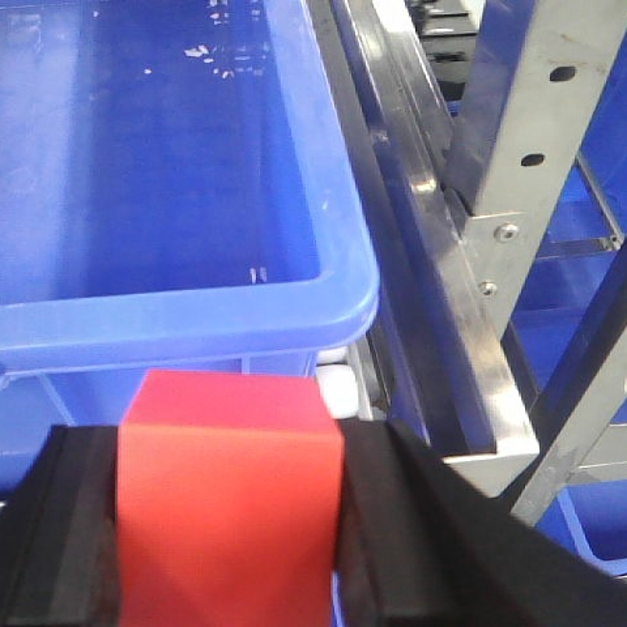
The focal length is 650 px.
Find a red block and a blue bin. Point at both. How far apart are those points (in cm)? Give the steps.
Red block: at (231, 457), depth: about 9.2 cm
Blue bin: at (69, 196), depth: about 45.0 cm
Offset in the image plane: about 14.3 cm
Depth offset = 45.0 - 9.2 = 35.8 cm
Total distance = sqrt(offset in the image plane^2 + depth offset^2) = sqrt(14.3^2 + 35.8^2) = 38.6 cm
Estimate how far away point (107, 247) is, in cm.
42.3
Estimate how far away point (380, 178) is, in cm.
47.6
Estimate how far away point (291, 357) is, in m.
0.23
